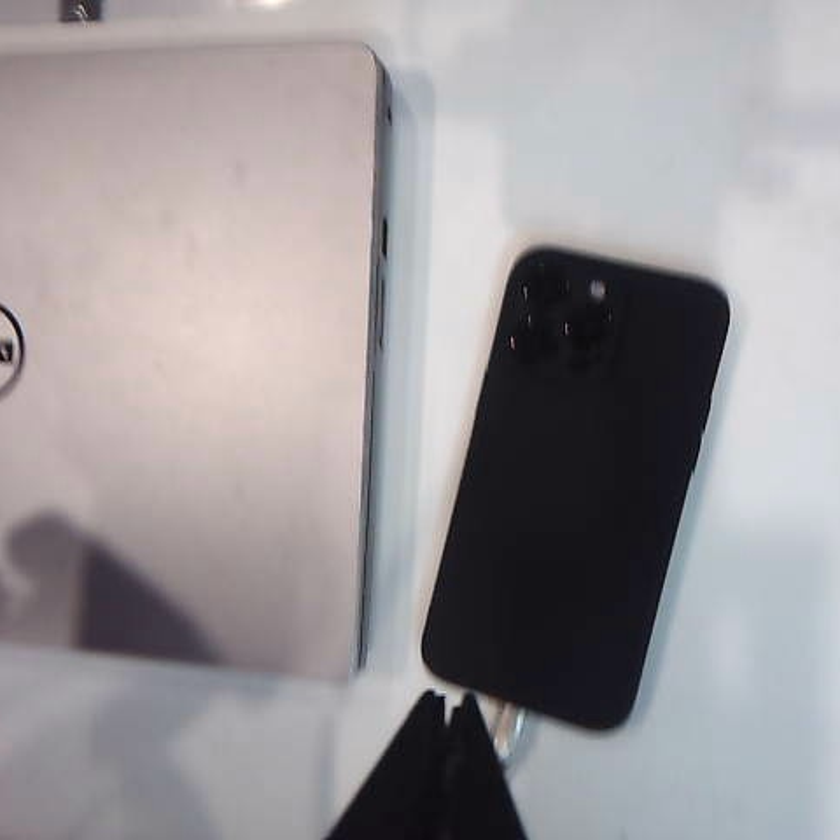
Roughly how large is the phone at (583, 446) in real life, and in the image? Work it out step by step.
Physical span ~ 16.2 cm
Opposite edges: (521, 706), (627, 265)
Span in the image = sqrt((627 - 521)**2 + (706 - 265)**2) = 454 px
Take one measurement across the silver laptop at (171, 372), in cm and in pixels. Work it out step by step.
Physical span ~ 22.8 cm
Opposite edges: (170, 657), (174, 50)
Span in the image = sqrt((174 - 170)**2 + (657 - 50)**2) = 607 px
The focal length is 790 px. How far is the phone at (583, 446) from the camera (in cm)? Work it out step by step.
Distance from the camera = focal length * physical span / span in the image = 790 * 16.2 / 454 = 28.2 cm
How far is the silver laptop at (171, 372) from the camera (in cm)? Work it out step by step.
Distance from the camera = focal length * physical span / span in the image = 790 * 22.8 / 607 = 29.7 cm
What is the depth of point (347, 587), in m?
0.291
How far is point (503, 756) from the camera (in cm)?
30.0
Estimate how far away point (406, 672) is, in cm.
30.7
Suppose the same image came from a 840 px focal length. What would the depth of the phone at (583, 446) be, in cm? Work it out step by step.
Distance from the camera = focal length * physical span / span in the image = 840 * 16.2 / 454 = 30.0 cm
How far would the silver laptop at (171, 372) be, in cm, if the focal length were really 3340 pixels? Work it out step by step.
Distance from the camera = focal length * physical span / span in the image = 3340 * 22.8 / 607 = 125.5 cm
